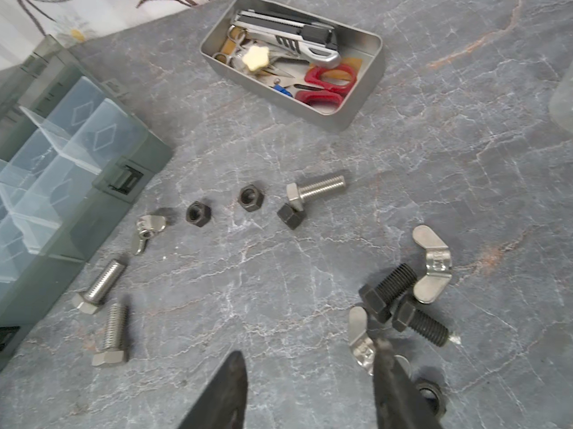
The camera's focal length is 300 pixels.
Operator: From the wing nut at column 355, row 323, how far is the spot at column 333, row 355?
Robot: about 2.9 cm
Operator: Calculate the distance from the spot at column 525, row 193 to the spot at column 38, row 418.
Robot: about 46.2 cm
Operator: So how far away from us is the wing nut at column 355, row 323 in this picture?
Robot: about 22.4 cm
Operator: Is the spot at column 123, row 172 further back in the scene than the spot at column 333, row 355? Return a boolean.
Robot: true
Operator: Distance, the spot at column 122, row 336 to the spot at column 368, row 12?
Robot: about 38.9 cm
Operator: Tell me if the spot at column 207, row 136 is nearer to the camera than 20 cm. Return a boolean.
Robot: false
